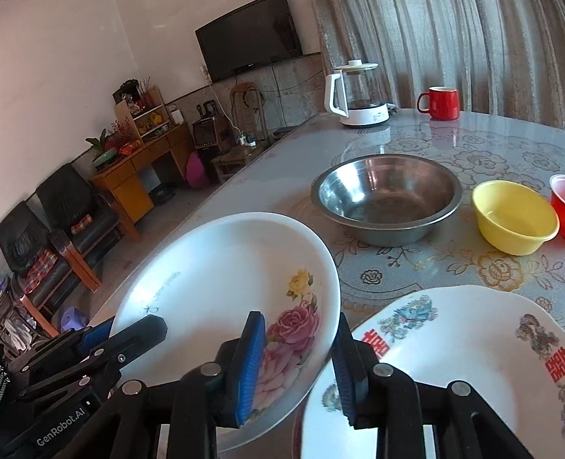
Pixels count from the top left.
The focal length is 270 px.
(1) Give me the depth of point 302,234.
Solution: Roughly 142 millimetres.
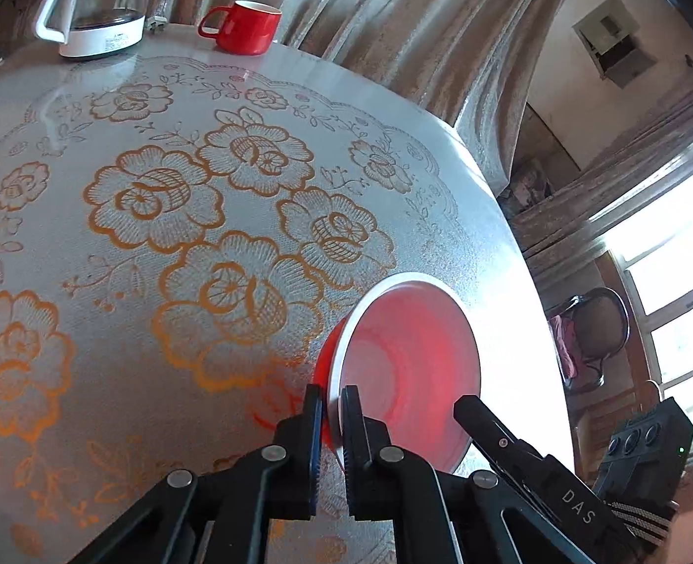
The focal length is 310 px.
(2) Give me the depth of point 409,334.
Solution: Roughly 189 millimetres.
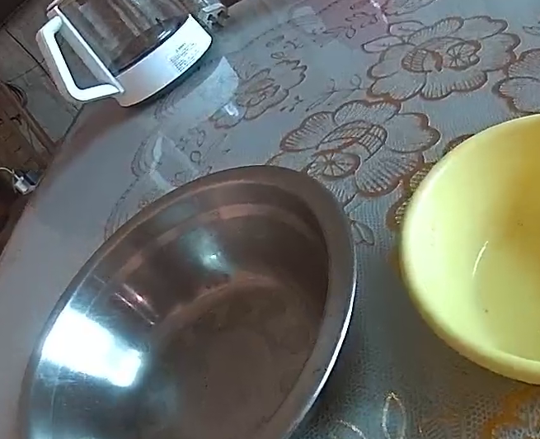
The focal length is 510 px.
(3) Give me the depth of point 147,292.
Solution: Roughly 258 millimetres.
